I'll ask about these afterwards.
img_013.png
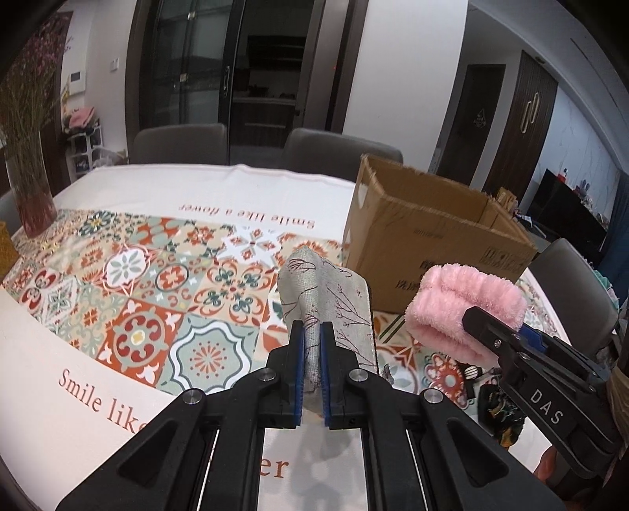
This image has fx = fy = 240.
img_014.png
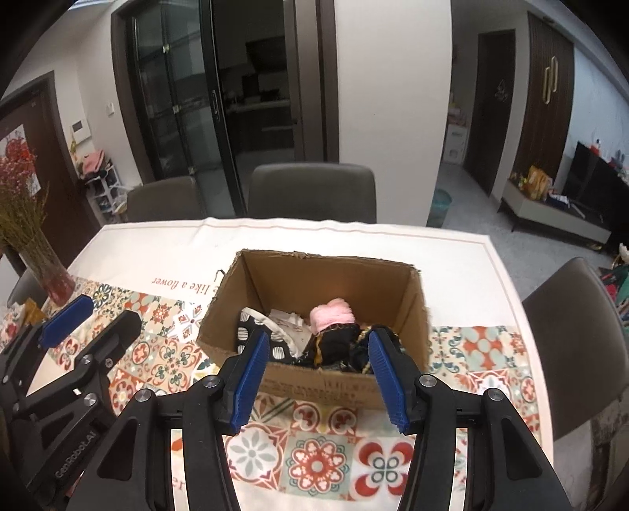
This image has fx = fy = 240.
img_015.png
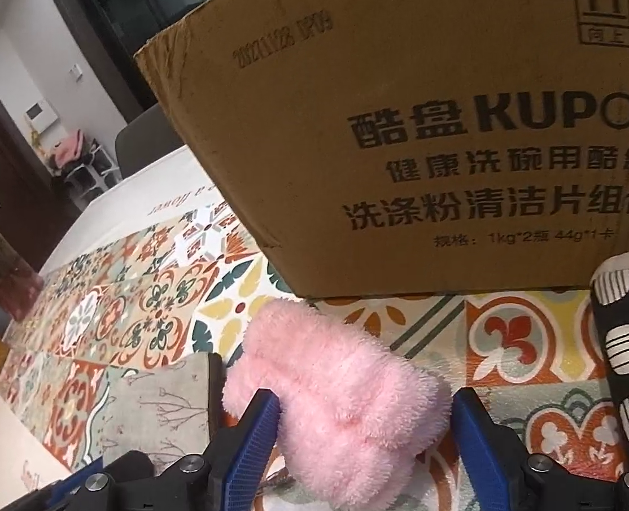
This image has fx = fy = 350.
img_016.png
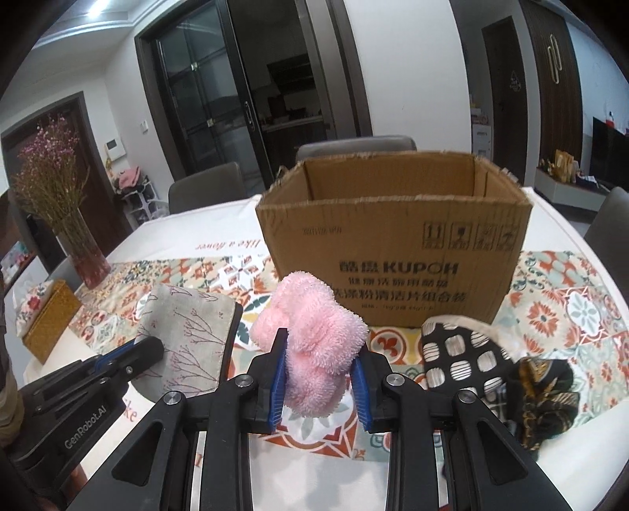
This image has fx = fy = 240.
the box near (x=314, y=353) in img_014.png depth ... 30 cm
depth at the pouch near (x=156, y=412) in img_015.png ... 16 cm
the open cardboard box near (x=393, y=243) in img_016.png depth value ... 18 cm
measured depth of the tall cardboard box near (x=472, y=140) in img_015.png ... 9 cm
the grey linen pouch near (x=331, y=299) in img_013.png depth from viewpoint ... 15 cm
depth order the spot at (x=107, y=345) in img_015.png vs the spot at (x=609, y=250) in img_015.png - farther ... the spot at (x=107, y=345) in img_015.png
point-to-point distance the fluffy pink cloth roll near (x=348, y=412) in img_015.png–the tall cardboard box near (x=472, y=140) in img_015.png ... 9 cm
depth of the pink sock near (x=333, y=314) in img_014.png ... 31 cm
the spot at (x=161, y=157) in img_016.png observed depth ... 152 cm
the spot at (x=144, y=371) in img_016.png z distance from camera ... 13 cm
